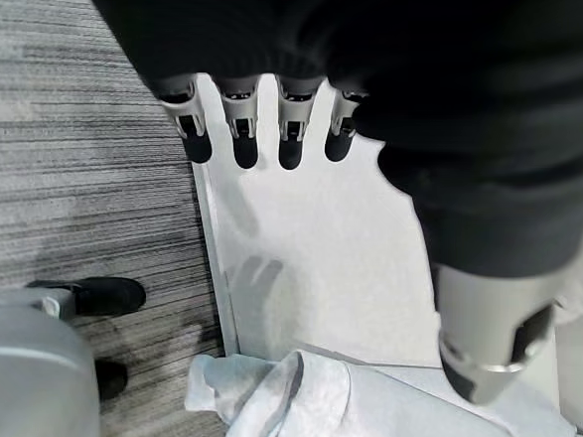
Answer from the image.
In this picture, how far from the camera is the spot at (131, 303)? Roughly is fine. The camera is 545 millimeters from the spot at (131, 303).
Distance of the spot at (15, 139) from the lens? Roughly is fine. Looks like 506 millimeters.
hey which is further back, the spot at (252, 289) or the spot at (118, 158) That would be the spot at (118, 158).
How much more remote from the camera is the spot at (570, 403) than the spot at (111, 21)? Roughly is fine. 440 millimeters behind.
Give me the direct distance from the spot at (118, 158) to the spot at (111, 21). Roughly is fine. Close to 579 millimeters.
Estimate how far from the lens the spot at (2, 289) is. Roughly is fine. The camera is 483 millimeters from the spot at (2, 289).
Please give distance of the spot at (2, 289) from the spot at (252, 289). Roughly is fine. Around 467 millimeters.
